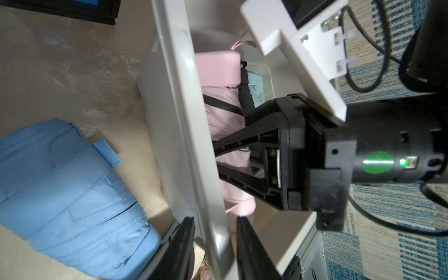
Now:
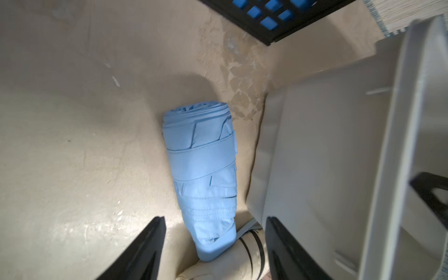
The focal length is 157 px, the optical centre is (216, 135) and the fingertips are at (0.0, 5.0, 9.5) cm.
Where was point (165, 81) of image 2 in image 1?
out of view
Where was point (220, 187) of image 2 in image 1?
[92, 214]
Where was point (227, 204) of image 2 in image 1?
[118, 223]
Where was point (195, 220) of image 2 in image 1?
[80, 263]
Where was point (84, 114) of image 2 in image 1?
out of view
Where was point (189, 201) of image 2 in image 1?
[53, 252]
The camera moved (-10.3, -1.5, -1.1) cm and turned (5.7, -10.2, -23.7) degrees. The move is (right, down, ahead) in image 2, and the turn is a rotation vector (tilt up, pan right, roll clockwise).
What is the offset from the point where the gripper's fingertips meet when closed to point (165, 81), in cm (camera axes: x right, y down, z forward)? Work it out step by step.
Match in image 1: out of view, so can't triangulate
Estimated depth ≈ 15.9 cm
Right of the camera ≈ -5.2 cm
Down from the camera ≈ -5.2 cm
From the fingertips = (right, down, depth) − fingertips = (-5.2, -5.2, 15.9) − (0.0, 5.0, 9.5) = (-5.2, -10.2, 6.4) cm
Between the fingers? no
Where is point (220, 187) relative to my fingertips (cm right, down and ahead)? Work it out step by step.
Match in image 1: (92, 214)
Lens distortion: small
Corrected for the turn = (92, 214) rotated by (-5.7, 10.2, 23.7) degrees = (107, 175)
Shift in x = 107 − 220 = -113 px
Pixels from centre = 107 − 216 = -109 px
Depth = (focal length × move right − pixels from centre × move ahead) ÷ shift = (157 × (-10.3) − (-109) × (-1.1)) ÷ (-113) = (-1617.1 − 119.9) ÷ (-113) = -1737 ÷ (-113) = 15.4 cm
Right of the camera ≈ 0.3 cm
Down from the camera ≈ 4.8 cm
From the fingertips = (right, down, depth) − fingertips = (0.3, 4.8, 15.4) − (0.0, 5.0, 9.5) = (0.3, -0.2, 5.9) cm
Between the fingers? no
